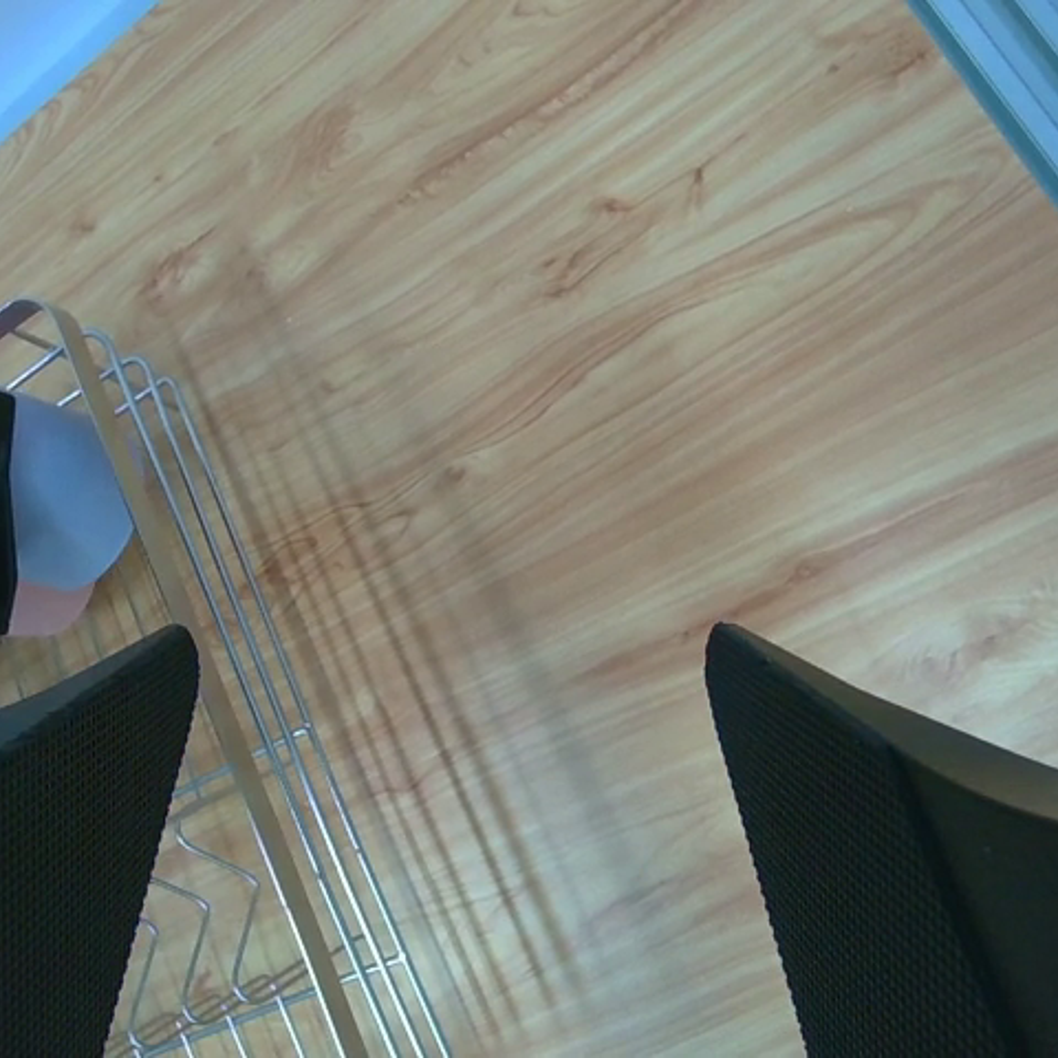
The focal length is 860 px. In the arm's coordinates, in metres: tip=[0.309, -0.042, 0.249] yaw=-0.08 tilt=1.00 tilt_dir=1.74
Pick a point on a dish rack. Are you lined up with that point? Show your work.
Dish rack: at (270, 948)
Where the gripper would land, going straight down: (651, 615)
Gap right in the image ~ -0.189 m
Gap up in the image ~ -0.166 m
Image right, in the arm's axes = (cos(yaw), sin(yaw)) = (cos(-0.08), sin(-0.08)) = (0.997, -0.080)
Image up, in the arm's axes = (-sin(yaw), cos(yaw)) = (0.080, 0.997)
Move = gap right * image right + gap up * image up = -0.189 * (0.997, -0.080) + (-0.166) * (0.080, 0.997) = (-0.202, -0.150) m
New position = tip + move = (0.309, -0.042) + (-0.202, -0.150) = (0.107, -0.192) m
Distance to move = sqrt((-0.202)**2 + (-0.150)**2) = 0.252 m
Lined up (within 0.02 m)? 0.252 >= 0.02, so no
